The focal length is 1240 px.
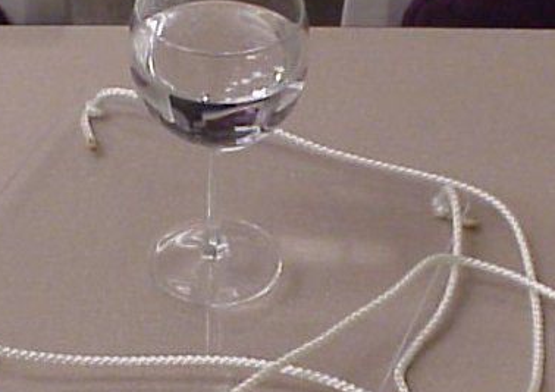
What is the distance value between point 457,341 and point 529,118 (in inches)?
8.9

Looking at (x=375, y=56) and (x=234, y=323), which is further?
(x=375, y=56)

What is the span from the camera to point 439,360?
2.23ft

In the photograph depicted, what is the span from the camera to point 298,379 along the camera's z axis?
2.19 feet

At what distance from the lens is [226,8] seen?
77 centimetres

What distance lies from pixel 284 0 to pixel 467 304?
0.21 metres

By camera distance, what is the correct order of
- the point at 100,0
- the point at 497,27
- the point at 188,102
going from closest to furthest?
the point at 188,102, the point at 497,27, the point at 100,0

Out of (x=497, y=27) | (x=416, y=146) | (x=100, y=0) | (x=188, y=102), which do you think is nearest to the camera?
(x=188, y=102)

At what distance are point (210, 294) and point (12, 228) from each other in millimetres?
130

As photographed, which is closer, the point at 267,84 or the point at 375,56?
the point at 267,84

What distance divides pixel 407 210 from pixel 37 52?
30 cm

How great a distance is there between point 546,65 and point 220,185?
0.27 m

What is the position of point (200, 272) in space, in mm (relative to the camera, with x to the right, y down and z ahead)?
(-46, 45, 730)

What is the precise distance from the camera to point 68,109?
843mm

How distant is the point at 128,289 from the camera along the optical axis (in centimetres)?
71

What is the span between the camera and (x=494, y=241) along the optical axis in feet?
2.48

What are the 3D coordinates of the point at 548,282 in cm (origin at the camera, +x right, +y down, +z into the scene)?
(16, 5, 73)

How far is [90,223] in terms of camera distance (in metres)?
0.75

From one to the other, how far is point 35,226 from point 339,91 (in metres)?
0.24

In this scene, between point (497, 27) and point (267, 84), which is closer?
point (267, 84)

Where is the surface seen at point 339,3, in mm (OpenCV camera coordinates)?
(110, -339, 2205)

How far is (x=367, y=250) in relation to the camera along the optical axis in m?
0.75

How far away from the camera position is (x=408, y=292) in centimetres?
72
